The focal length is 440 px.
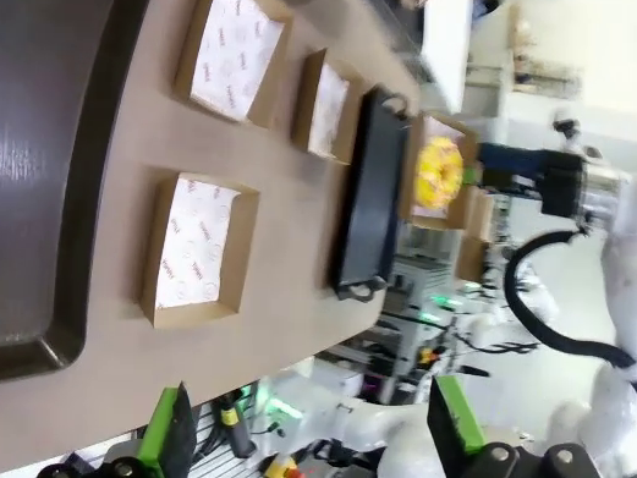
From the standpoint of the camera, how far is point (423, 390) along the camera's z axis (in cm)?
247.6

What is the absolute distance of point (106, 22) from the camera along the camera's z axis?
28.8cm

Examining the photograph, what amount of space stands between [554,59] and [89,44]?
461.9cm

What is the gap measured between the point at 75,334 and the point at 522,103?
4536mm

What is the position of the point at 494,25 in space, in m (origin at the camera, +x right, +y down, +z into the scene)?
(1.813, -2.228, 3.979)

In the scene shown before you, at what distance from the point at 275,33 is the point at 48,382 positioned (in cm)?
42.5

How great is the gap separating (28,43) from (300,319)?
55.4 cm

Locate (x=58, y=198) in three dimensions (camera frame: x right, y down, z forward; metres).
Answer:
(-0.196, -0.031, 0.293)

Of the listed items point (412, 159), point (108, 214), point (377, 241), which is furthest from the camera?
point (377, 241)

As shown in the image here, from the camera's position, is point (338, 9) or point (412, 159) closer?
point (412, 159)

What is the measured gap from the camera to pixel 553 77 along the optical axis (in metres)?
3.80

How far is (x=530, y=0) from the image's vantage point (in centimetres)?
380.6

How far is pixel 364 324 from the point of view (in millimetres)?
987

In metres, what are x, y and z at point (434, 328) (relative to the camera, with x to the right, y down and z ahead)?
(0.670, 0.515, 2.467)

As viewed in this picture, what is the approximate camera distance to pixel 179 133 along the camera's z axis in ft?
1.29

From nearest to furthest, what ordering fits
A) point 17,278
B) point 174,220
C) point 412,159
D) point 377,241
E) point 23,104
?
point 23,104
point 17,278
point 174,220
point 412,159
point 377,241

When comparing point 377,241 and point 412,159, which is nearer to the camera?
point 412,159

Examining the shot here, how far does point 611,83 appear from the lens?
11.337 ft

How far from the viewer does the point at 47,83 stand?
26.0cm

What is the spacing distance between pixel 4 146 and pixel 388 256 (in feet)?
2.73

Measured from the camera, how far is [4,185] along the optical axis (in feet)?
0.82

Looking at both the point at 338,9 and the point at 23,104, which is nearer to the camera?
the point at 23,104

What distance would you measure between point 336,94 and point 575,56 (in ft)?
13.87
